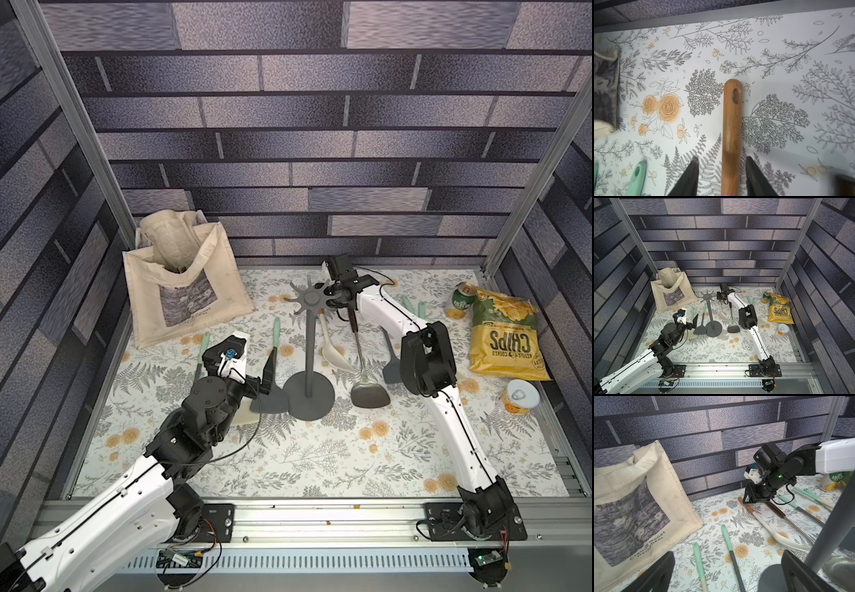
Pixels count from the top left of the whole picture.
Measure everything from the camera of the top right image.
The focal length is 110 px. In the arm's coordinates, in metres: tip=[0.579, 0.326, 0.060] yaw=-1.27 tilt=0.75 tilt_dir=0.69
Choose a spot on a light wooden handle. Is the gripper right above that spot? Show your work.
Light wooden handle: pixel (731, 119)
Going straight down, the gripper lands at: (726, 157)
Offset right in the picture ≈ 0.007 m
Offset up in the picture ≈ 0.035 m
Picture right, in the arm's axes = (cos(yaw), sin(yaw)) = (cos(-1.27), sin(-1.27)) = (0.296, -0.955)
Picture up, in the arm's axes = (-sin(yaw), cos(yaw)) = (0.955, 0.296)
Move = offset right × picture right + offset up × picture up = 0.007 × (0.296, -0.955) + 0.035 × (0.955, 0.296) = (0.035, 0.004) m
Target = tip + move = (0.579, 0.326) + (0.035, 0.004) = (0.614, 0.330) m
Length of the move = √(0.035² + 0.004²) = 0.035 m
Lined up (within 0.02 m)? 0.035 ≥ 0.02, so no
